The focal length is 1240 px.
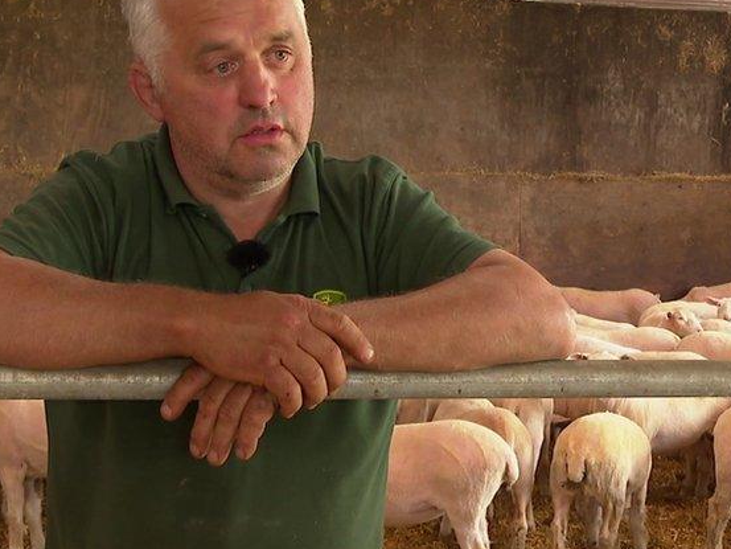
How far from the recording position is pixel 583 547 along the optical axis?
20.0ft

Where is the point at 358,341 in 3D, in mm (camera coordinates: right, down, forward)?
(-10, 95, 1748)

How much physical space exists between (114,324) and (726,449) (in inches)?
196

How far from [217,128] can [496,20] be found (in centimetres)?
838

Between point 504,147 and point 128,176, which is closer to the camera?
point 128,176

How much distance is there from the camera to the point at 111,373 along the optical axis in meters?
1.72

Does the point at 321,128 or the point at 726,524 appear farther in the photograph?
the point at 321,128

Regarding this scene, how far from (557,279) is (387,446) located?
862cm

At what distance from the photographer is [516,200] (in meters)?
10.4

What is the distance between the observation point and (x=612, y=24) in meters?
10.5

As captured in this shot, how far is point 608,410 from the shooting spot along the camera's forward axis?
671 centimetres

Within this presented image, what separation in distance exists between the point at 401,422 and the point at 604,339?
6.72 ft

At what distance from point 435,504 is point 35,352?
369cm

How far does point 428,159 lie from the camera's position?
1030 cm

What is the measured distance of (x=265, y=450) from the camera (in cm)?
209

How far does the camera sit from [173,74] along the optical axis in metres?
2.20

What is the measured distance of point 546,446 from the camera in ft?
22.8

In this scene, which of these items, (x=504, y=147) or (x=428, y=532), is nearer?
(x=428, y=532)

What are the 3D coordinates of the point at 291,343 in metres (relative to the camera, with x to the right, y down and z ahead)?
(-0.10, 0.10, 1.72)

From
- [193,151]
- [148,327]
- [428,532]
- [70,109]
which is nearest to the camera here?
[148,327]

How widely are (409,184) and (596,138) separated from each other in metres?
8.48

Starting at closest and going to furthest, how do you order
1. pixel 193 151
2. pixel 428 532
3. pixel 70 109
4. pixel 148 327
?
pixel 148 327, pixel 193 151, pixel 428 532, pixel 70 109

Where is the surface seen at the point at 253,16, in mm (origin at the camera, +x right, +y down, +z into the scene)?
(-197, -453, 2159)
